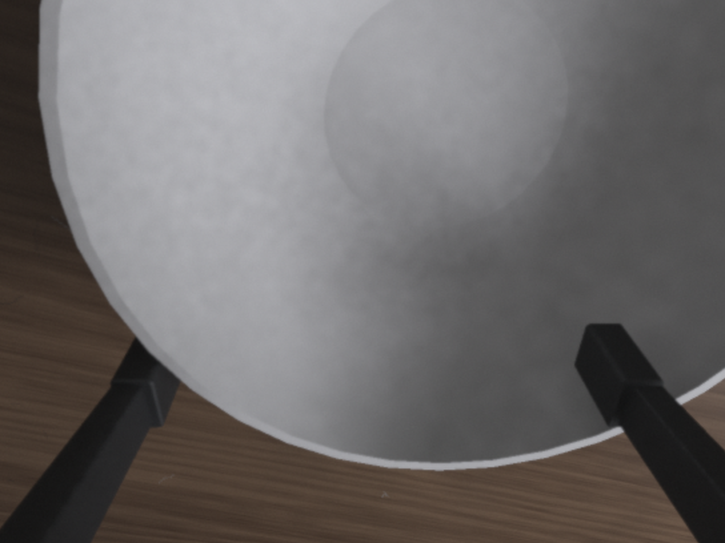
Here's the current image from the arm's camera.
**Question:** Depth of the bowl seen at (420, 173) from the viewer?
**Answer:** Approximately 15.6 centimeters.

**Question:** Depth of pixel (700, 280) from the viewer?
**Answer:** Approximately 14.3 centimeters.

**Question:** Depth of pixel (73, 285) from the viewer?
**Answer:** Approximately 17.5 centimeters.

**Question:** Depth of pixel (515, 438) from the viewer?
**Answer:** Approximately 15.1 centimeters.

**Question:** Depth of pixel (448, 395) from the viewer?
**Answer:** Approximately 16.0 centimeters.

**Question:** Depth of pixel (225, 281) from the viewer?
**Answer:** Approximately 14.2 centimeters.

